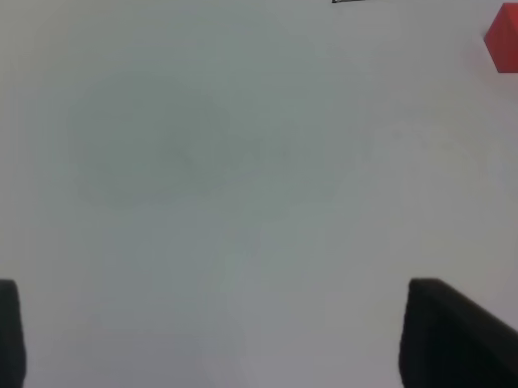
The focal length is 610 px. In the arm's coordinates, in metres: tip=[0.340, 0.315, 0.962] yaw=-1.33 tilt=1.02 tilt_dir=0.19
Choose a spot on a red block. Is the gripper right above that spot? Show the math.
Red block: pixel (501, 39)
Where the gripper would land: below the picture
Gap right in the picture ≈ 0.244 m
Gap up in the picture ≈ 0.293 m
Picture right, in the arm's axes = (cos(yaw), sin(yaw)) = (cos(-1.33), sin(-1.33)) = (0.238, -0.971)
Picture up, in the arm's axes = (-sin(yaw), cos(yaw)) = (0.971, 0.238)
Move = gap right × picture right + gap up × picture up = 0.244 × (0.238, -0.971) + 0.293 × (0.971, 0.238) = (0.343, -0.167) m
Goal = tip + move = (0.340, 0.315) + (0.343, -0.167) = (0.683, 0.148) m
Distance to move = √(0.343² + (-0.167)²) = 0.381 m
Lined up (within 0.02 m)? 0.381 ≥ 0.02, so no
